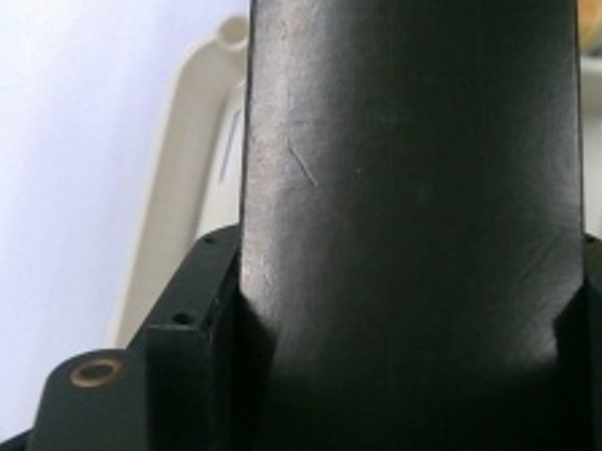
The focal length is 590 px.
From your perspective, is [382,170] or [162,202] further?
[162,202]

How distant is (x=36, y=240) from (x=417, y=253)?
257 mm

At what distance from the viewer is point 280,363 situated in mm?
83

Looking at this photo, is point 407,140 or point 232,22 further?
point 232,22

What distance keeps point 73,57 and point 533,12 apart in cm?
27.0

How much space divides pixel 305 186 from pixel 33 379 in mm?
247

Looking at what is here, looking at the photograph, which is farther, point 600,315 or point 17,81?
point 17,81

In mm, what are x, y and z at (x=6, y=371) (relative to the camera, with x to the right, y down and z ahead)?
(-142, 71, 287)

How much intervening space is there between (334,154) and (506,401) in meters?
0.043

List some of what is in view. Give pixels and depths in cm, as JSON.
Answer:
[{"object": "box", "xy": [412, 181], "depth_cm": 8.5}]

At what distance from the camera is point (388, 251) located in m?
0.084

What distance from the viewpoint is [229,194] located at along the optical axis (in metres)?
0.268

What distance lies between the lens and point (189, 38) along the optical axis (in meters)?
0.289

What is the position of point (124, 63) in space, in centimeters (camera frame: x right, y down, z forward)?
(-8.7, -8.1, 29.7)

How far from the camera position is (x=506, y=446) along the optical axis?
78 mm

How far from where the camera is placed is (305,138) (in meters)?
0.088

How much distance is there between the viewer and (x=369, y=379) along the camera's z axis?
8.1 centimetres

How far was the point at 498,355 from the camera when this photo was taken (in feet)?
0.262
